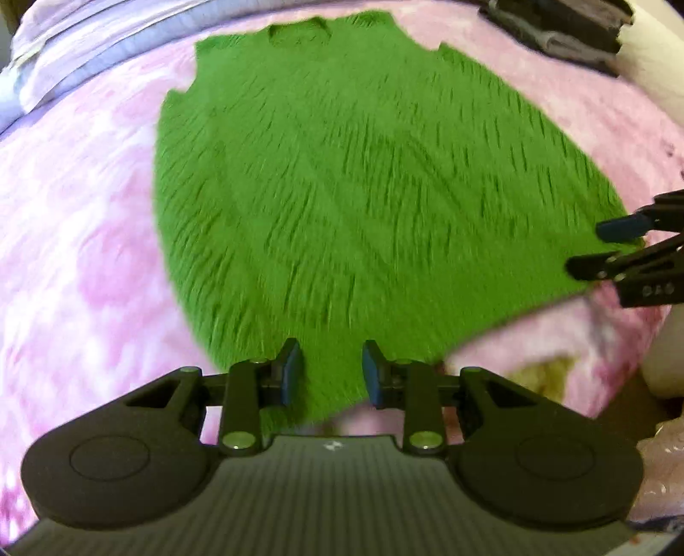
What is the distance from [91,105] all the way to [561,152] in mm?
650

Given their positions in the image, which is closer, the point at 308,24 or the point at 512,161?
the point at 512,161

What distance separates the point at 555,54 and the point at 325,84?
0.586 m

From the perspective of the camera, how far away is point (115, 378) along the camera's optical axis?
0.143 m

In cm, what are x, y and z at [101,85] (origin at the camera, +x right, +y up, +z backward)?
(-42.8, 34.0, -38.2)

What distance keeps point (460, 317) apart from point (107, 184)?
0.311m

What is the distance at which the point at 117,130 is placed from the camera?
0.287m

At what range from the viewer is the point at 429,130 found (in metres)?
0.244

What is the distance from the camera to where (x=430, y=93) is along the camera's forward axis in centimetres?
28.2

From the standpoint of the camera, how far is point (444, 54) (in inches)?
13.64

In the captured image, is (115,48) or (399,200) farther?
(115,48)

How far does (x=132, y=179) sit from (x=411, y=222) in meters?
0.239

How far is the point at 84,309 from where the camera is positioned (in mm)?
165

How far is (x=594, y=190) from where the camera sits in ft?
0.671

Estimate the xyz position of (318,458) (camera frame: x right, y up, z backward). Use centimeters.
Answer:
(-0.3, -3.8, -5.5)

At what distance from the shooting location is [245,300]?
16.8cm

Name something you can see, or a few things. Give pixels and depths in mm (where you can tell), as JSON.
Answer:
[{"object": "pink blanket", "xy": [77, 256], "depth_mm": 189}, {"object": "green knit vest", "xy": [363, 193]}]

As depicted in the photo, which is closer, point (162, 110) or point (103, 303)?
point (103, 303)
